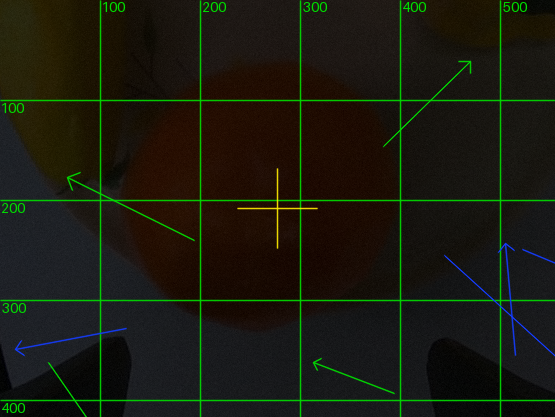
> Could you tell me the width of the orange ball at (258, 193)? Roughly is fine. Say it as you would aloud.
Seventy-six millimetres
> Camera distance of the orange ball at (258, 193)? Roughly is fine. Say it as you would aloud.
One hundred forty-four millimetres
